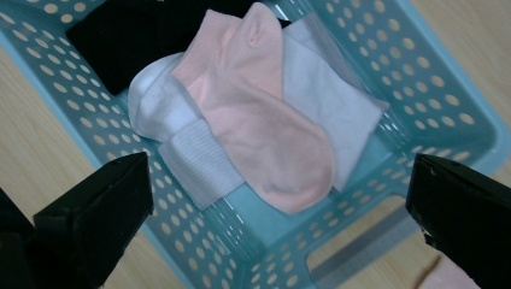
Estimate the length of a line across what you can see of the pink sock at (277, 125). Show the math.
Actual span ~ 16.8 cm
Endpoints: (205, 18), (325, 196)
Apparent span = sqrt((325 - 205)**2 + (196 - 18)**2) = 215 px
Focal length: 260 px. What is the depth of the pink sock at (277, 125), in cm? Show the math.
Distance from the camera = focal length * actual span / apparent span = 260 * 16.8 / 215 = 20.3 cm
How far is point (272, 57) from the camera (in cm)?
19.8
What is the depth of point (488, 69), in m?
0.23
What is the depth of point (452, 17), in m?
0.23
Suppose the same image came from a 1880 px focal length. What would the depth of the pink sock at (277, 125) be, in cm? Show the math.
Distance from the camera = focal length * actual span / apparent span = 1880 * 16.8 / 215 = 146.9 cm
